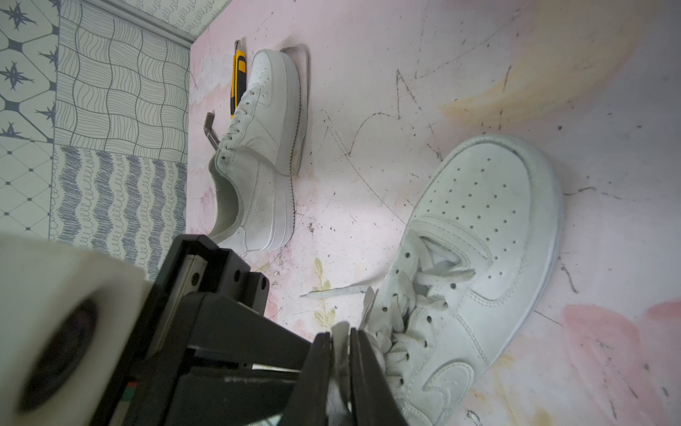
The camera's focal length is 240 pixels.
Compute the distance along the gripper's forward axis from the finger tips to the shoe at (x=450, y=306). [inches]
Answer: 2.0 inches
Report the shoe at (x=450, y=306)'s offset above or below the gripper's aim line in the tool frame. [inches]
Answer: 1.4 inches down
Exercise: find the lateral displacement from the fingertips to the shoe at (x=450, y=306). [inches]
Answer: 2.9 inches right
